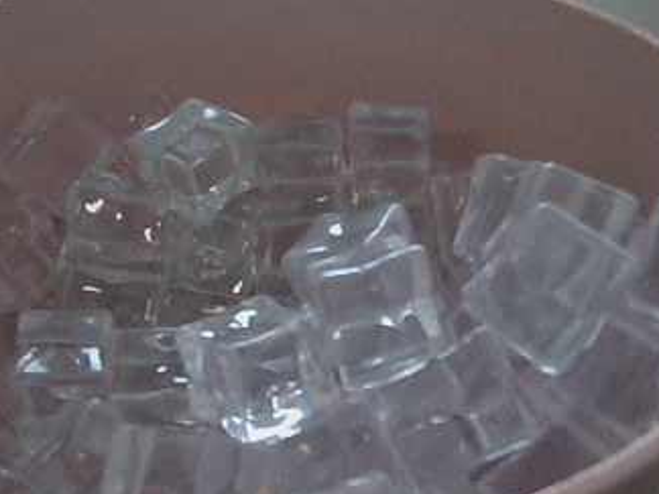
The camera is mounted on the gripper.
which one closer to camera, the spot at (29,454) or the spot at (596,15)?
Answer:
The spot at (29,454)
For this image, determine the depth of the spot at (375,153).
Answer:
24.7 centimeters
How far does the spot at (291,206) lie from the point of view of this shot?
Answer:
24.8 centimeters
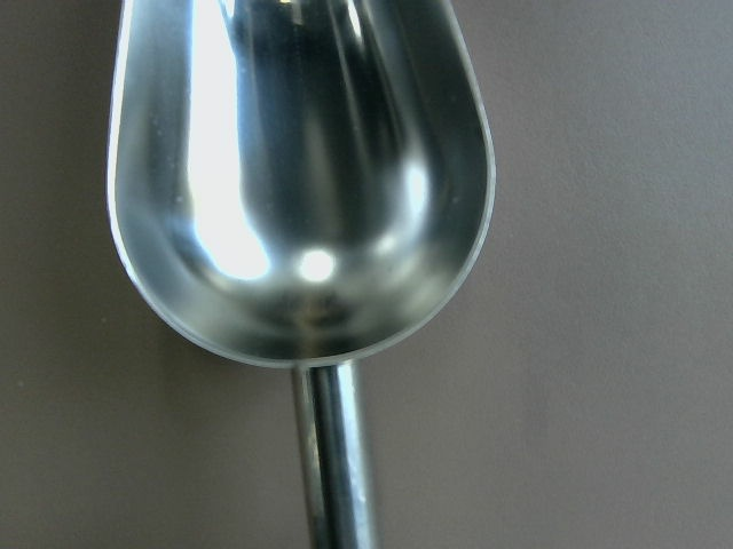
which one closer to camera, the spot at (16,49) or the spot at (201,319)?
Answer:
The spot at (201,319)
For this image, determine the depth of the spot at (582,128).
Answer:
17.2 centimeters
How far does the spot at (168,116) lie from the point of view of this shot?
Answer:
15.1 centimeters
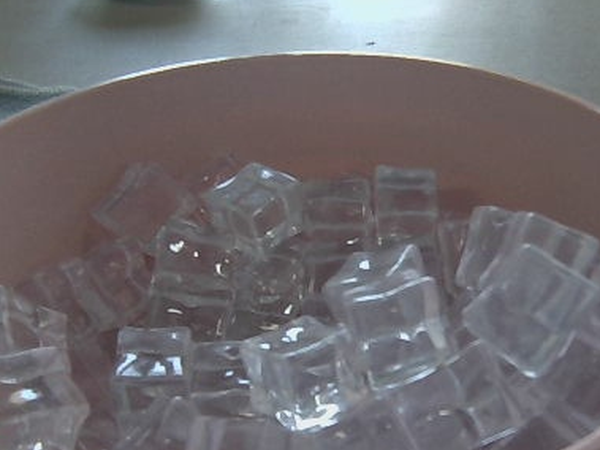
which one closer to camera, the spot at (410,133) or the spot at (349,11)?
Answer:
The spot at (410,133)
For this image, determine the depth of the spot at (311,175).
Answer:
27.2 centimeters
How far does the spot at (122,137) lie from the point of view of this shot?
Answer:
25.3 centimeters
